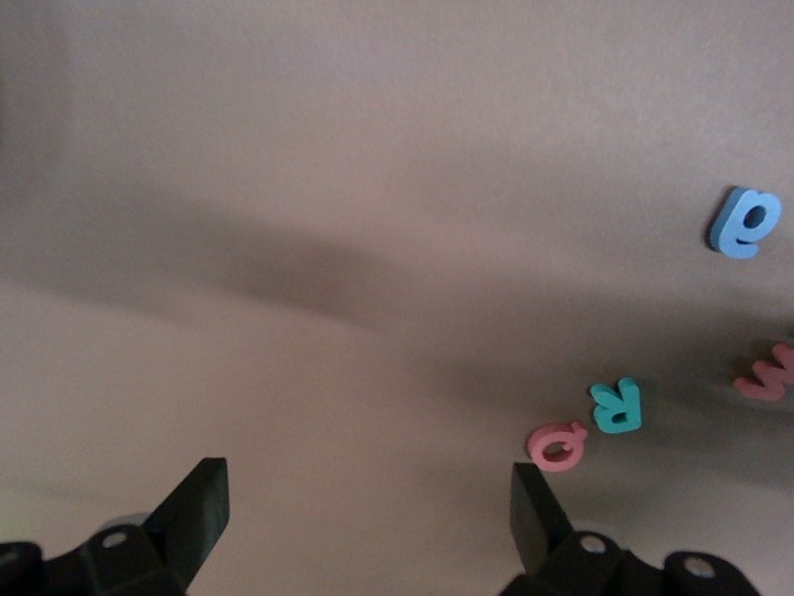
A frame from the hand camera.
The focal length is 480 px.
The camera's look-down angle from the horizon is 65 degrees.
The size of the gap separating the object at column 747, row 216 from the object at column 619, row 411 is 3.3 inches.
